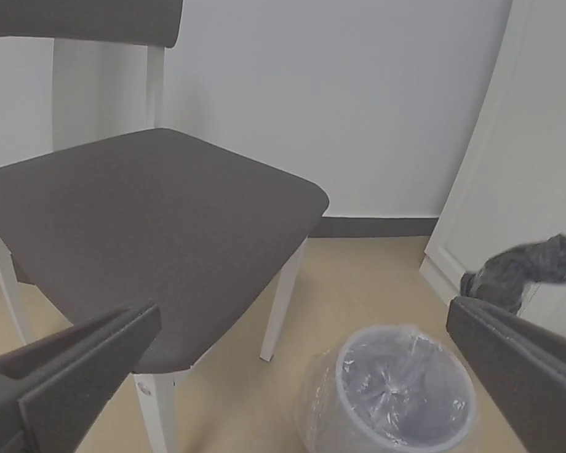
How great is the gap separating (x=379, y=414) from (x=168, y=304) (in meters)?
0.448

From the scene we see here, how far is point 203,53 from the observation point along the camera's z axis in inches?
28.83

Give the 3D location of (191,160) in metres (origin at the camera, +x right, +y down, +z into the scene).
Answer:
(-0.145, -0.099, 0.484)

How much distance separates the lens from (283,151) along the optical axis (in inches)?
37.47

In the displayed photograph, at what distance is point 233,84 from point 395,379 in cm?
78.3

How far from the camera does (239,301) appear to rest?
0.283 metres

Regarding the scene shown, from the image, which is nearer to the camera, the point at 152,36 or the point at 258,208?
the point at 258,208

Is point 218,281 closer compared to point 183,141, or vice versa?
point 218,281

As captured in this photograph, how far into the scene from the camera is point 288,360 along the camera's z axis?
738mm

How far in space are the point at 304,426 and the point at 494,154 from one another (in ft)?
2.596

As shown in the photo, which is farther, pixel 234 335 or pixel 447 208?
pixel 447 208

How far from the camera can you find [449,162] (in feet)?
3.700

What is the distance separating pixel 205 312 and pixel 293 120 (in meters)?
0.747

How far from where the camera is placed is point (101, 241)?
29.3cm

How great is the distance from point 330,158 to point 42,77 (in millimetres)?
810

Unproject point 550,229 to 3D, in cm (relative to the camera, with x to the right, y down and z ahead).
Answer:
(61.7, 4.2, 60.7)

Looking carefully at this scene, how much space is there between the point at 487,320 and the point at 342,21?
89.7cm

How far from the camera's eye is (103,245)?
28.9 cm

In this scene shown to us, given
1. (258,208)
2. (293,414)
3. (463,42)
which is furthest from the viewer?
(463,42)

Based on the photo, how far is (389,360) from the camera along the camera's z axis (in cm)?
54.4

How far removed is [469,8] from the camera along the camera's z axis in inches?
30.42

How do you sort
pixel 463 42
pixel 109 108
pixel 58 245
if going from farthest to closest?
pixel 463 42 > pixel 109 108 > pixel 58 245

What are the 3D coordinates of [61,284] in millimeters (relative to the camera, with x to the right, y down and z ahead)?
(-184, 57, 243)
